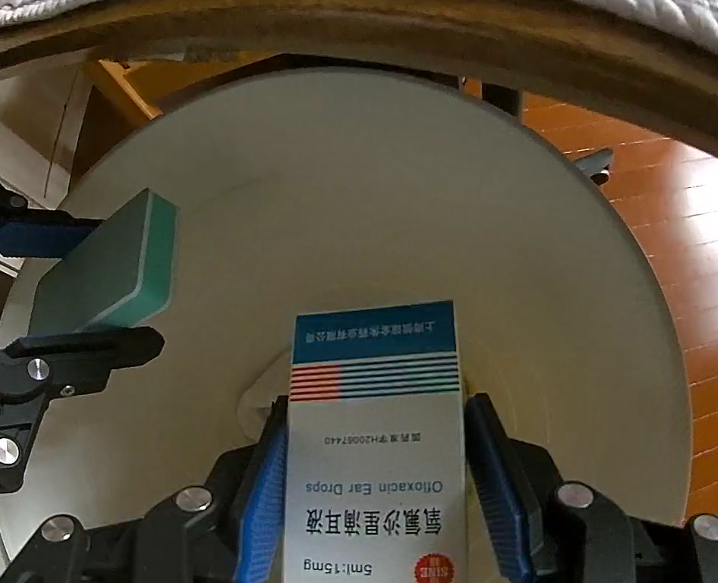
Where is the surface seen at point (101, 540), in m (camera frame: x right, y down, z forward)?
(-0.046, 0.043, 0.066)

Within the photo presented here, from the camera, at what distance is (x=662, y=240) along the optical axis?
0.859 metres

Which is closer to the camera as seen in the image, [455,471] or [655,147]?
[455,471]

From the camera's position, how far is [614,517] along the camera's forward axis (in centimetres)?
6.3

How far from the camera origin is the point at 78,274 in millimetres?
136

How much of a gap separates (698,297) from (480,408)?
98.0cm

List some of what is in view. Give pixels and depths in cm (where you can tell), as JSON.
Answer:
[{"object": "sponge", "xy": [113, 266], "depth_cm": 12.9}, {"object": "bin", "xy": [597, 257]}, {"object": "carton", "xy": [373, 465], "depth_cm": 9.4}]

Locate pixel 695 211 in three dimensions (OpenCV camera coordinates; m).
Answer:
(0.757, -0.185, 0.860)

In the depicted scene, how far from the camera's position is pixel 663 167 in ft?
2.971

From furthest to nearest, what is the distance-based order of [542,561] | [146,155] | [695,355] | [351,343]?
[695,355] > [146,155] > [351,343] > [542,561]

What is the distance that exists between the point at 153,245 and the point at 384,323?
7.2 cm

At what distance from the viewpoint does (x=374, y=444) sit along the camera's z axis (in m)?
0.097

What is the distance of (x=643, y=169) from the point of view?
91.5 centimetres

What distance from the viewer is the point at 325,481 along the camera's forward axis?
0.094 metres

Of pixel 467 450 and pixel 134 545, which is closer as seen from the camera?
pixel 134 545

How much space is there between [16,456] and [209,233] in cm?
12.0

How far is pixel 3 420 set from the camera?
0.333 ft

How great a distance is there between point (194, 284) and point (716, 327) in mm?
1005
